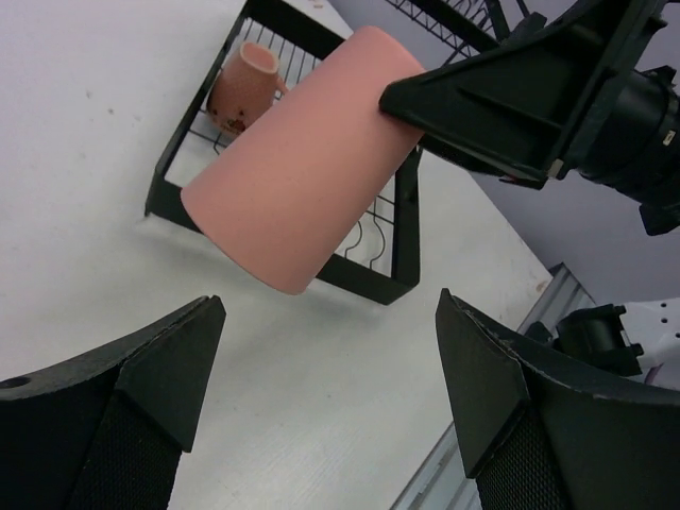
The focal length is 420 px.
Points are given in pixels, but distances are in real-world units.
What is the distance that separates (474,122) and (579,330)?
0.378m

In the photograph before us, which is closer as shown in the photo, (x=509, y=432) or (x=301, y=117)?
(x=509, y=432)

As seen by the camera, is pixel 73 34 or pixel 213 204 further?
pixel 73 34

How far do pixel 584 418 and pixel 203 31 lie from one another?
2.172 ft

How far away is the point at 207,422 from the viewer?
340 millimetres

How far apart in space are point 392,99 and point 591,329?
404mm

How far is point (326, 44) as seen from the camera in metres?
0.636

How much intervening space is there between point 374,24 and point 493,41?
50.7 centimetres

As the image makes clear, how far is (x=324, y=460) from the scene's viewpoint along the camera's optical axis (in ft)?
1.228

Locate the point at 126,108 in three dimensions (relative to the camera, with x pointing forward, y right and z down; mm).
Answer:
(448, -240, -163)

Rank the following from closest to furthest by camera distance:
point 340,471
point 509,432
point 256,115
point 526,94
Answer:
point 509,432 → point 526,94 → point 340,471 → point 256,115

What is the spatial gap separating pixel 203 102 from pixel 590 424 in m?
0.509

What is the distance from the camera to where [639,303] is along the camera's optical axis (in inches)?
17.69

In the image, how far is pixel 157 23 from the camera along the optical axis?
53.8 centimetres

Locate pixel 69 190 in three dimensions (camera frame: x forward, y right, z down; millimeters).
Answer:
(373, -252, -61)

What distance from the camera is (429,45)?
786mm

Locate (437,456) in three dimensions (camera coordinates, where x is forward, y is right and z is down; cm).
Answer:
(43.4, 9.6, 20.9)

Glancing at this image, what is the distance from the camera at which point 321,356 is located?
42.5 cm

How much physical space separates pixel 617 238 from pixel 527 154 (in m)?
0.640

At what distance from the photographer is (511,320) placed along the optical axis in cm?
62.2

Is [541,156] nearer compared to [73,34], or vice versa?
[541,156]

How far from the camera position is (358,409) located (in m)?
0.417

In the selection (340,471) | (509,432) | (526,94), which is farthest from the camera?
(340,471)
